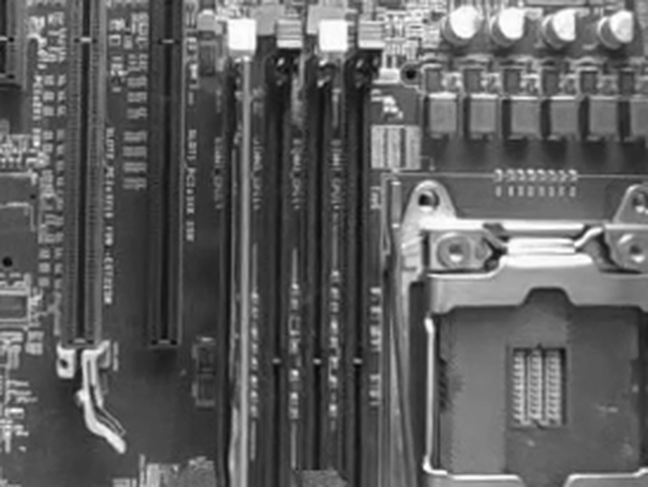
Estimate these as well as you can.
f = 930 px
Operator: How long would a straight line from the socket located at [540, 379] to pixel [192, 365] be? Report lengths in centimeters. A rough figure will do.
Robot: The real-world distance between the socket located at [540, 379] and pixel [192, 365] is approximately 9 cm.
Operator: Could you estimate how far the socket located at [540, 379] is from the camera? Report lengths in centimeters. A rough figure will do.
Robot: Looking through the camera, the socket located at [540, 379] is about 25 cm away.
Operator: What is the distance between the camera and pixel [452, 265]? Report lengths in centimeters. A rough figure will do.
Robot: Pixel [452, 265] appears at a camera distance of 24 cm.
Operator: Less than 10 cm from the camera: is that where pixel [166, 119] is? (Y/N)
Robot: N
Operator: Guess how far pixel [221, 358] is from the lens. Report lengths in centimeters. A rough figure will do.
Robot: Looking through the camera, pixel [221, 358] is about 24 cm away.
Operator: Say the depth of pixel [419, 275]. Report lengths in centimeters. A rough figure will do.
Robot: Looking through the camera, pixel [419, 275] is about 25 cm away.
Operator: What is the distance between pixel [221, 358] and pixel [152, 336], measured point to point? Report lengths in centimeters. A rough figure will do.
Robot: A straight line from pixel [221, 358] to pixel [152, 336] would be 2 cm long.
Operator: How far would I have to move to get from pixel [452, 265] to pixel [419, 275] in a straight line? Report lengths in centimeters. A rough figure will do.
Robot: Between pixel [452, 265] and pixel [419, 275], the distance is 1 cm.
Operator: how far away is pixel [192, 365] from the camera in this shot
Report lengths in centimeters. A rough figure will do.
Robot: The camera sees pixel [192, 365] at a depth of 24 cm.
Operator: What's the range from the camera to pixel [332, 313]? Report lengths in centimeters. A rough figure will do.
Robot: Pixel [332, 313] is at a depth of 24 cm.
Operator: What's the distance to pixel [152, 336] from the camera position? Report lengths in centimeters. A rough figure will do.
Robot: The z-distance from the camera to pixel [152, 336] is 23 cm.
